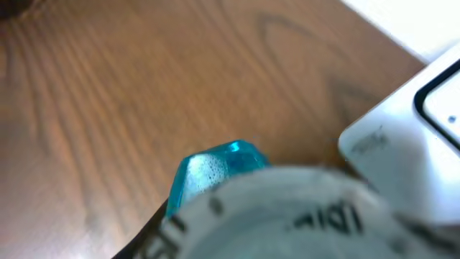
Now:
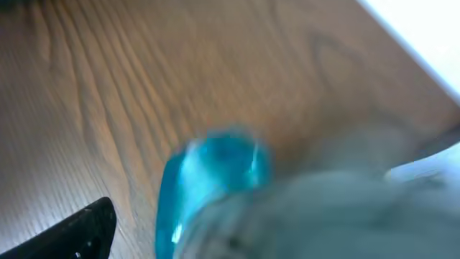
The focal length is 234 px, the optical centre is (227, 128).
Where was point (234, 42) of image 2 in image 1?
[180, 34]
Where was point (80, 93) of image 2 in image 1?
[35, 101]
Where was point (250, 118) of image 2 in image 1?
[197, 103]
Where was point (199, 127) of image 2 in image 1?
[147, 118]
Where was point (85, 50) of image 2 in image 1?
[39, 62]
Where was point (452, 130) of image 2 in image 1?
hidden
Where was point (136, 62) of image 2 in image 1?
[86, 66]
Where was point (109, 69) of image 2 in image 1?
[61, 76]
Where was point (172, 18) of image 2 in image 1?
[120, 21]
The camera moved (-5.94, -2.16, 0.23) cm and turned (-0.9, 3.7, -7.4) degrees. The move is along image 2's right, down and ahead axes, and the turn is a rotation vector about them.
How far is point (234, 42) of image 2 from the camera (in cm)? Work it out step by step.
In image 1: (180, 34)
Lens distortion: small
Without the rotation = (180, 34) rotated by (0.9, -3.7, 7.4) degrees = (177, 22)
Disparity in x = 177 - 234 = -57 px
Pixels from centre = 177 - 227 = -50 px
Depth = (focal length * move right - pixels from centre * move ahead) / disparity = (234 * (-5.94) - (-50) * 0.23) / (-57) = (-1389.96 - (-11.5)) / (-57) = -1378.46 / (-57) = 24.2 cm
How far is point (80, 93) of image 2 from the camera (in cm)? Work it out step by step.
In image 1: (35, 101)
Lens distortion: small
Without the rotation = (35, 101) rotated by (0.9, -3.7, 7.4) degrees = (13, 69)
Disparity in x = 13 - 80 = -67 px
Pixels from centre = 13 - 227 = -214 px
Depth = (focal length * move right - pixels from centre * move ahead) / disparity = (234 * (-5.94) - (-214) * 0.23) / (-67) = (-1389.96 - (-49.22)) / (-67) = -1340.74 / (-67) = 20.0 cm
